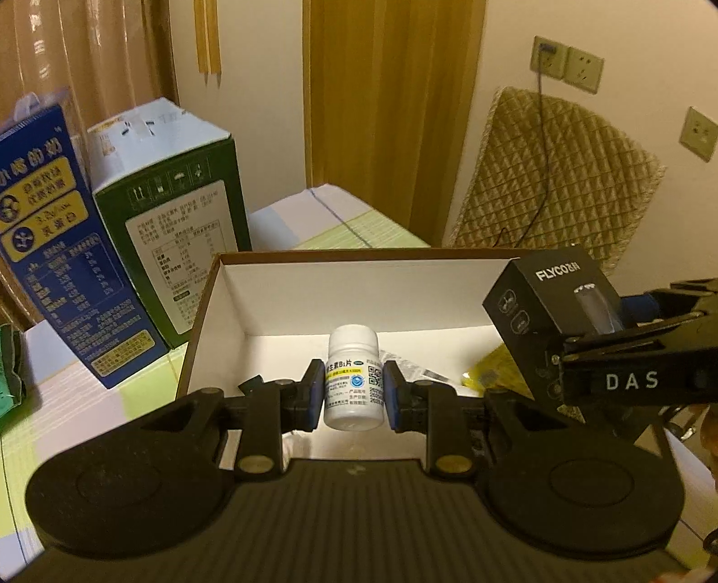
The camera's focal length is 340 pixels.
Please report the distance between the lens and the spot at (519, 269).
about 17.3 centimeters
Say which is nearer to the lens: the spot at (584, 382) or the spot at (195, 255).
the spot at (584, 382)
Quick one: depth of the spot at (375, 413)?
about 12.2 centimeters
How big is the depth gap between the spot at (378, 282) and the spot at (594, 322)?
about 14.6 centimeters
